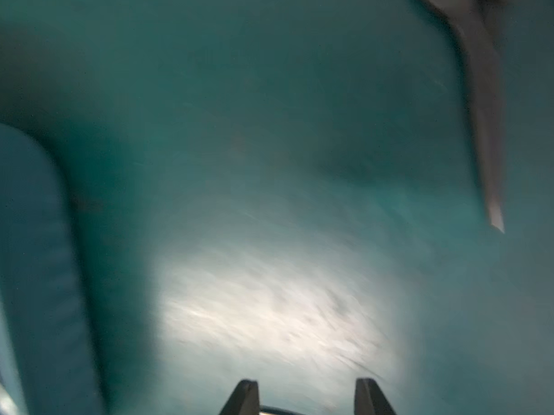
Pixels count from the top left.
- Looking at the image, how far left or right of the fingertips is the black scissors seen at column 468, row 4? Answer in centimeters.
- 9.3cm right
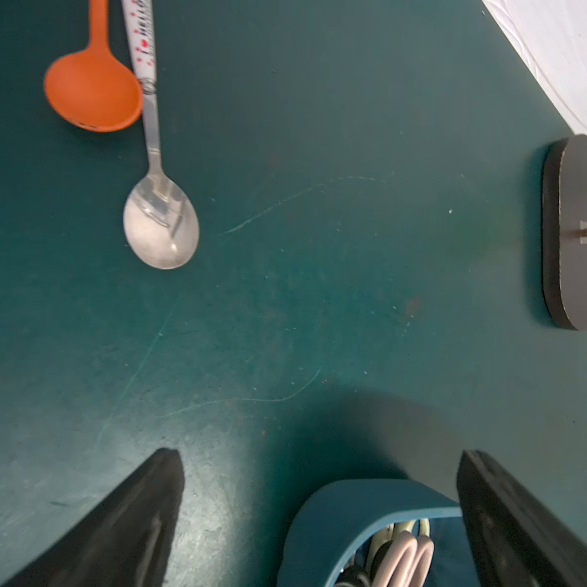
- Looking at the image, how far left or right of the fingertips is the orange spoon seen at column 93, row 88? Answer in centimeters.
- 11.3cm left
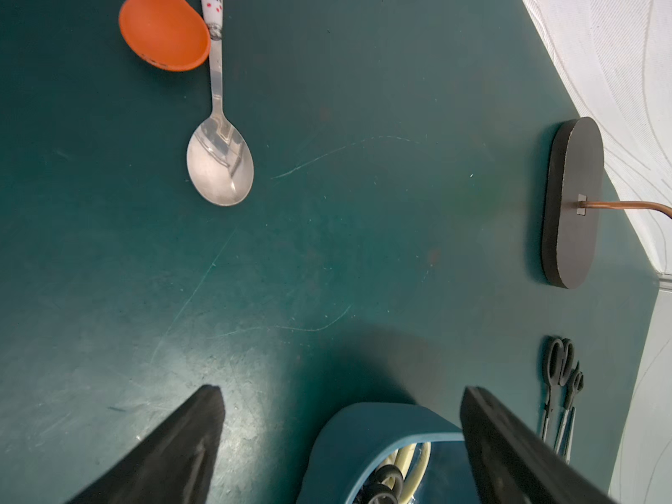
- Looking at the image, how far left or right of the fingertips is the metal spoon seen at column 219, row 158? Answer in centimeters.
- 6.9cm left
